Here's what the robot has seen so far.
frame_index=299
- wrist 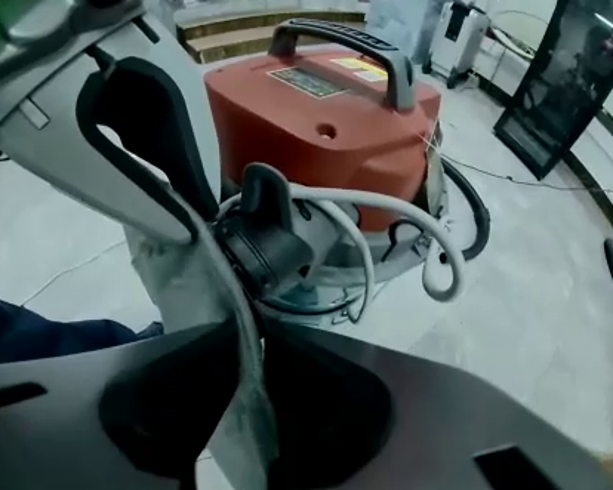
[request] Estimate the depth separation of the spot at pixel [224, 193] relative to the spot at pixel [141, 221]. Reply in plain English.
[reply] The spot at pixel [224, 193] sits deeper in the scene than the spot at pixel [141, 221], by 0.084 metres.
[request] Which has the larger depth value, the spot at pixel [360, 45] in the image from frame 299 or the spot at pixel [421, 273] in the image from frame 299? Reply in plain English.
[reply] Comparing the spot at pixel [421, 273] in the image from frame 299 and the spot at pixel [360, 45] in the image from frame 299, the more distant object is the spot at pixel [421, 273] in the image from frame 299.
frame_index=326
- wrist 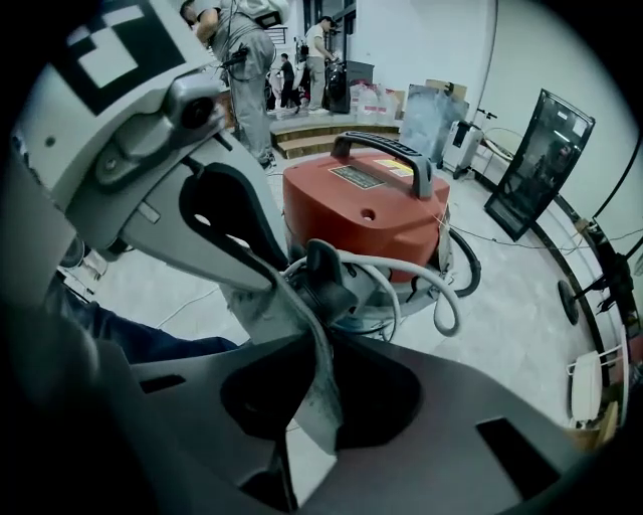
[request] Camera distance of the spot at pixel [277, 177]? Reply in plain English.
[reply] The spot at pixel [277, 177] lies at roughly 1.077 metres from the camera.
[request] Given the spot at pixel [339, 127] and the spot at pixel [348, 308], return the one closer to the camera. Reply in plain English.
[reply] Weighing the spot at pixel [339, 127] against the spot at pixel [348, 308] for camera distance, the nearer is the spot at pixel [348, 308].
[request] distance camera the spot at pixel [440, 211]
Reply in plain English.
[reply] From the viewpoint of this photo, the spot at pixel [440, 211] is 0.137 metres away.
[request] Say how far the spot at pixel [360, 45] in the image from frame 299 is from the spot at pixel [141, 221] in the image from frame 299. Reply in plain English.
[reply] The estimated distance from the spot at pixel [141, 221] in the image from frame 299 to the spot at pixel [360, 45] in the image from frame 299 is 0.183 metres.
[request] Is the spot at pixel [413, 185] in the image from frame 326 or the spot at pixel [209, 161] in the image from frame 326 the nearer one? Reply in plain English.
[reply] Comparing how far the spot at pixel [413, 185] in the image from frame 326 and the spot at pixel [209, 161] in the image from frame 326 are from the camera, the nearer is the spot at pixel [209, 161] in the image from frame 326.
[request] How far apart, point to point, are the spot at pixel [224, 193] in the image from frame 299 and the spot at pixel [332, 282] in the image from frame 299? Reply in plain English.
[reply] Straight-line distance, the spot at pixel [224, 193] in the image from frame 299 to the spot at pixel [332, 282] in the image from frame 299: 0.124 metres.
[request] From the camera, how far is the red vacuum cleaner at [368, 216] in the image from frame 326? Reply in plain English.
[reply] From where the picture was taken, the red vacuum cleaner at [368, 216] in the image from frame 326 is about 0.123 metres away.
